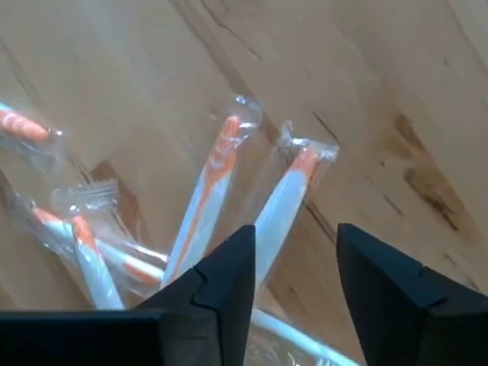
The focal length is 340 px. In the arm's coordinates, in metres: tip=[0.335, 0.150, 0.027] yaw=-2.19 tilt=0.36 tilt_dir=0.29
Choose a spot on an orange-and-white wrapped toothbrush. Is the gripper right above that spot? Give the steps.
Orange-and-white wrapped toothbrush: pixel (278, 209)
Spot straight below the gripper: (317, 211)
Gap right in the picture ≈ -0.015 m
Gap up in the picture ≈ 0.002 m
Picture right, in the arm's axes = (cos(yaw), sin(yaw)) = (cos(-2.19), sin(-2.19)) = (-0.580, -0.814)
Picture up, in the arm's axes = (-sin(yaw), cos(yaw)) = (0.814, -0.580)
Move = gap right · picture right + gap up · picture up = -0.015 · (-0.580, -0.814) + 0.002 · (0.814, -0.580) = (0.010, 0.011) m
Goal = tip + move = (0.335, 0.150) + (0.010, 0.011) = (0.345, 0.161) m
Length of the move = √(0.010² + 0.011²) = 0.015 m
Lined up (within 0.02 m)? 0.015 < 0.02, so yes
